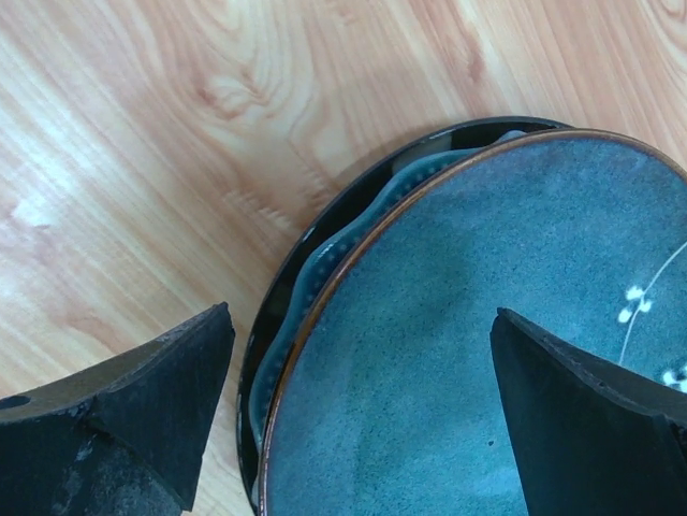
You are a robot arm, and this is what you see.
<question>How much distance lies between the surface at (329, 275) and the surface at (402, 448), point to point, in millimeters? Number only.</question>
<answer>74</answer>
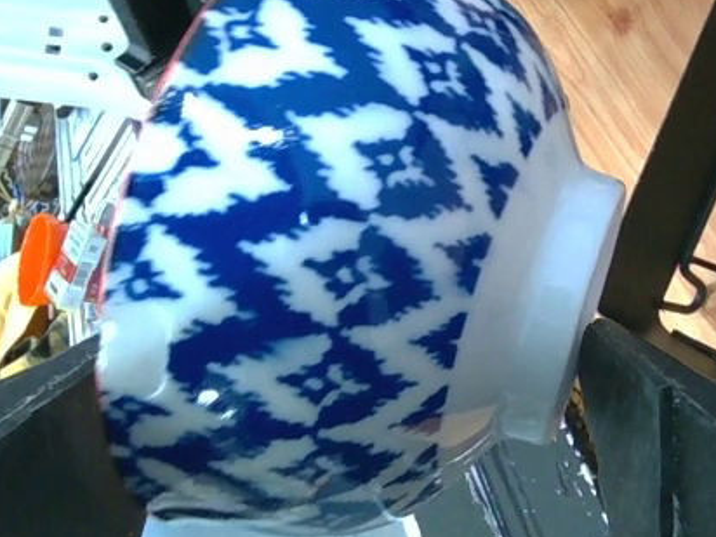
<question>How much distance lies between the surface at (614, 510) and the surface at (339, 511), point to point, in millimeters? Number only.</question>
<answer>45</answer>
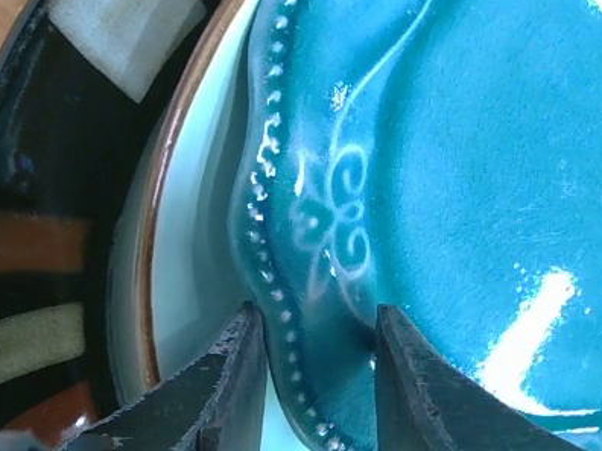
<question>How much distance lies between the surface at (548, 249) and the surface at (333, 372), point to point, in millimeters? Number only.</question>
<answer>66</answer>
